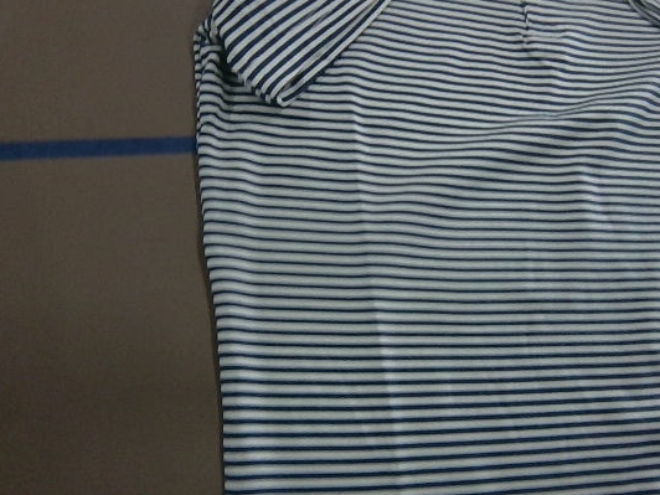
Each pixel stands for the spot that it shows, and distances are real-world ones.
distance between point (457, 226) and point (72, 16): 9.5 inches
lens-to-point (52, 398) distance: 10.3 inches
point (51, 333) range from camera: 10.6 inches
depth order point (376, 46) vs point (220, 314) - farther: point (376, 46)
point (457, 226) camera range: 13.0 inches
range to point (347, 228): 12.3 inches
